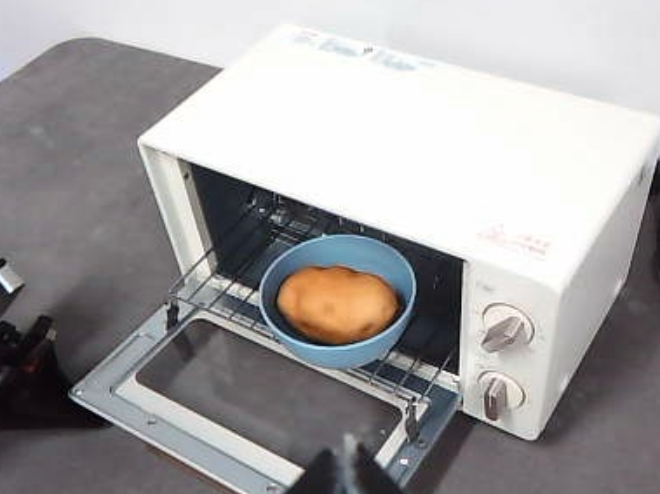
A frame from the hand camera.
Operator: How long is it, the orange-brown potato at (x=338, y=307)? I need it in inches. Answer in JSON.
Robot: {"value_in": 3.7}
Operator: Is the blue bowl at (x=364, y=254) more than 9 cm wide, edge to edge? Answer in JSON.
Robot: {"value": true}
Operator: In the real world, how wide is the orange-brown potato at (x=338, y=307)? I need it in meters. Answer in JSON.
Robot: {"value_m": 0.061}
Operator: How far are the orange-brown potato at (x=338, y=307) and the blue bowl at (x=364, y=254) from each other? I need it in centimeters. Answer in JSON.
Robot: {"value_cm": 5.2}
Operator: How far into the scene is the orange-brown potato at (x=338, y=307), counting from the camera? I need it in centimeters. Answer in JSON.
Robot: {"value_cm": 58.8}
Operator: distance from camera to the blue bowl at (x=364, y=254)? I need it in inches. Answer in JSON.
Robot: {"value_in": 24.1}
